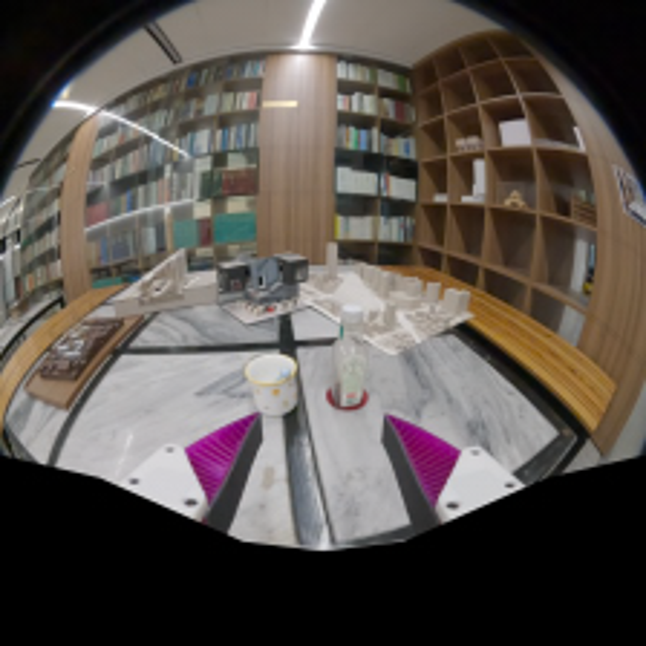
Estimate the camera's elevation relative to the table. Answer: It's 14.3 inches up.
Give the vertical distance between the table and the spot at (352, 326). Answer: It's 7.3 inches up.
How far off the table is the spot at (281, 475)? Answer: Its height is 0.0 inches.
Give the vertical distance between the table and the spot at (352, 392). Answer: Its height is 1.9 inches.
